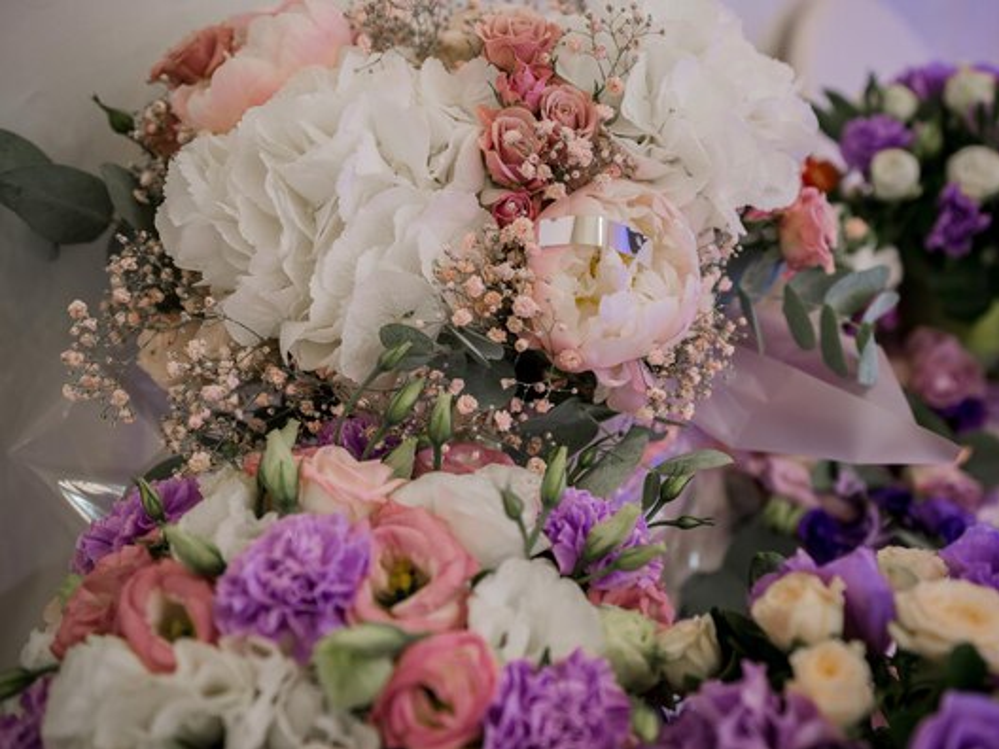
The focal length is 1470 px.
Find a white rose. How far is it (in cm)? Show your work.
Location: (479, 509)
Edges: (402, 487), (545, 541)
Span in the image = √((545 − 402)² + (541 − 487)²) = 153 px
True span ≈ 6.3 cm
Distance from the camera = focal length × true span / span in the image = 1470 × 6.3 / 153 = 60.5 cm
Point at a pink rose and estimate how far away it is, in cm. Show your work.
Location: (415, 574)
Edges: (407, 507), (422, 630)
Span in the image = √((422 − 407)² + (630 − 507)²) = 124 px
True span ≈ 4.9 cm
Distance from the camera = focal length × true span / span in the image = 1470 × 4.9 / 124 = 58.1 cm
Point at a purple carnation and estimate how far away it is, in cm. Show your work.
Location: (294, 581)
Edges: (220, 630), (364, 534)
Span in the image = √((364 − 220)² + (630 − 534)²) = 173 px
True span ≈ 6.5 cm
Distance from the camera = focal length × true span / span in the image = 1470 × 6.5 / 173 = 55.2 cm
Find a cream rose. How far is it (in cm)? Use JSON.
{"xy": [963, 625], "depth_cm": 55.1}
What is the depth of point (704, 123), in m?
0.740
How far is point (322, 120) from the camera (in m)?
0.722
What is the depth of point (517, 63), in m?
0.759
